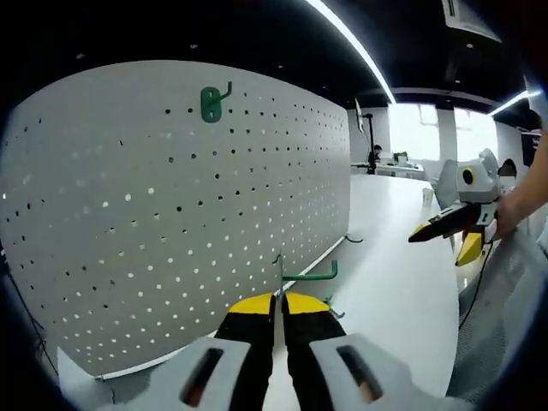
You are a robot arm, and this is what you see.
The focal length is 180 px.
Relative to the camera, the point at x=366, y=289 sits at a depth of 29.8 cm.
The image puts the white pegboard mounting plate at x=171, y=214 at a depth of 16.5 cm.
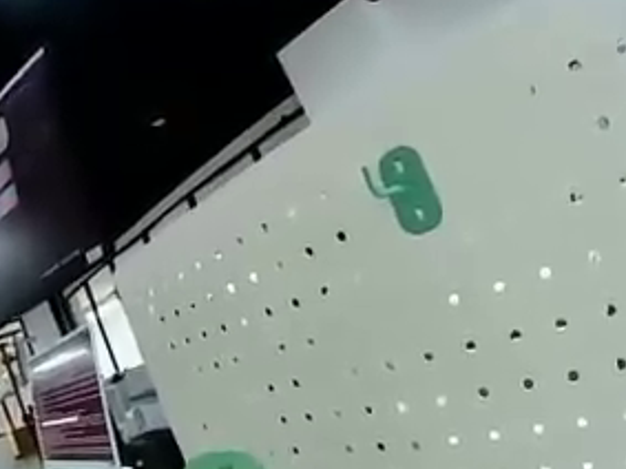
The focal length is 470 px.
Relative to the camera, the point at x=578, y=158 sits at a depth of 18.3 cm.
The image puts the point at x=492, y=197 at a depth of 21.1 cm.
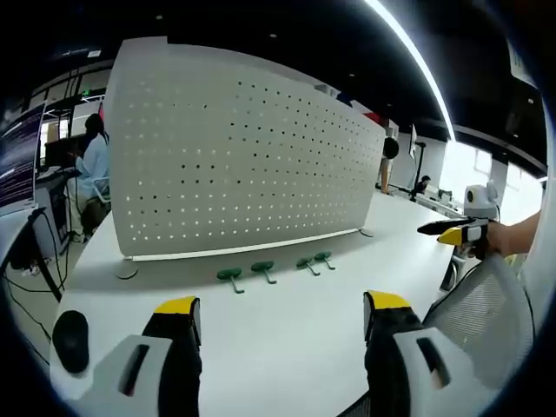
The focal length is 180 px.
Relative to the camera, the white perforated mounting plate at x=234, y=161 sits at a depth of 31.3 cm.
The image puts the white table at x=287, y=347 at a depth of 18.9 cm.
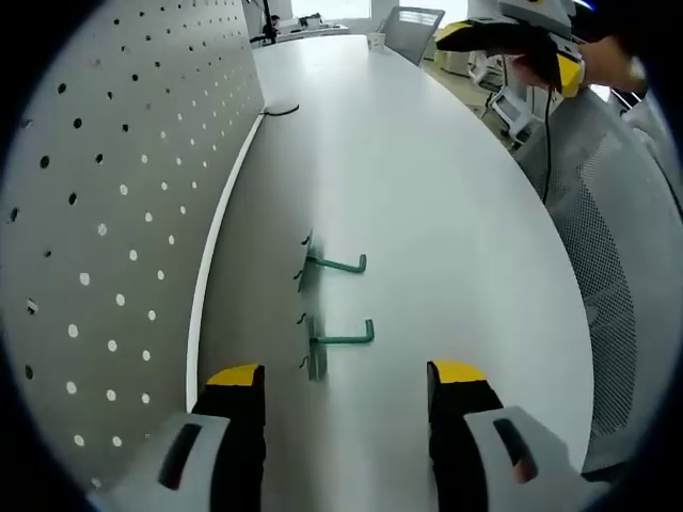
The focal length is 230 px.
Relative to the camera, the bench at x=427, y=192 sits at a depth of 19.1 cm.
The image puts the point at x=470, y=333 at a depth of 13.2 cm.
